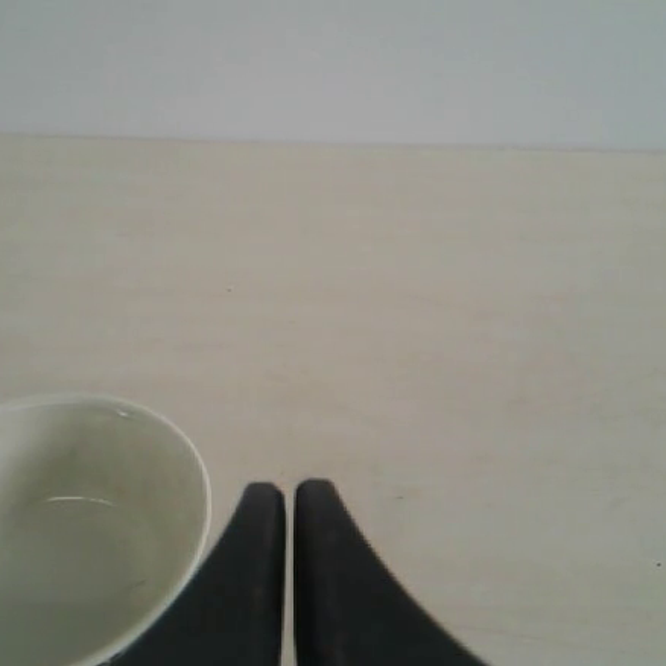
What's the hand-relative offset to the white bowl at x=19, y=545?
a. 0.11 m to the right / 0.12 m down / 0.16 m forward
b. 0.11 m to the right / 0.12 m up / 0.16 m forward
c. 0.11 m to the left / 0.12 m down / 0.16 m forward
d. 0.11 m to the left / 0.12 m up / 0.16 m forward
c. 0.11 m to the left / 0.12 m down / 0.16 m forward
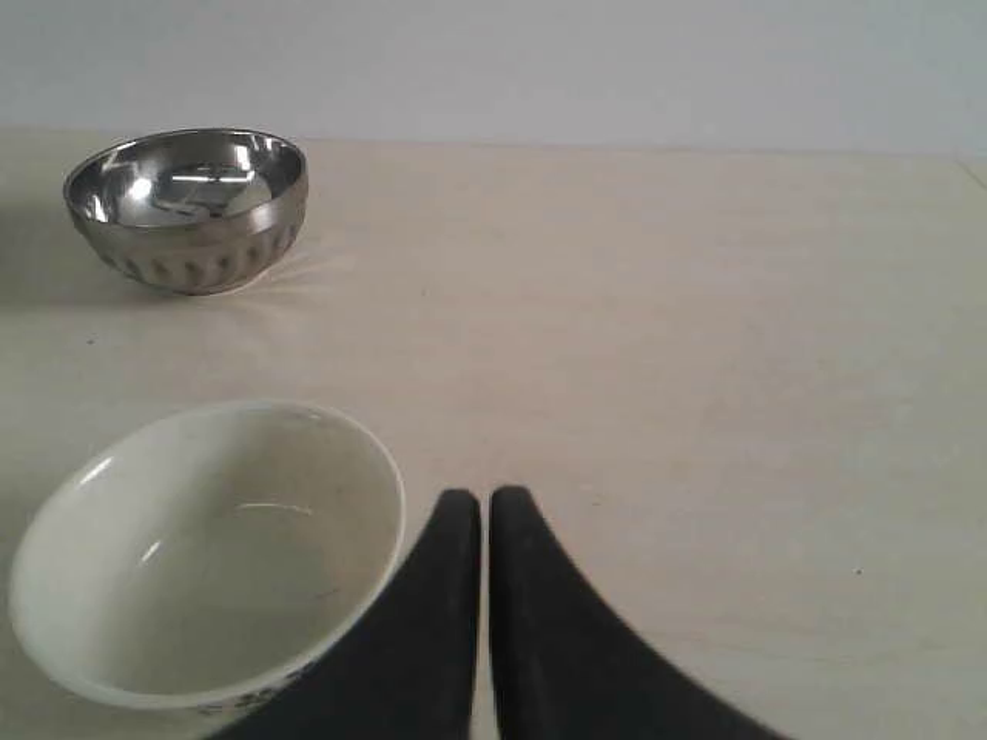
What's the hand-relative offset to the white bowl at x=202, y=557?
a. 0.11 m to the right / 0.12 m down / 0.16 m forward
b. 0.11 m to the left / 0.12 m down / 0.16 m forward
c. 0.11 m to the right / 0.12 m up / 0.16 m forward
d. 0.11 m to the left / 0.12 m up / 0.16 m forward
b. 0.11 m to the left / 0.12 m down / 0.16 m forward
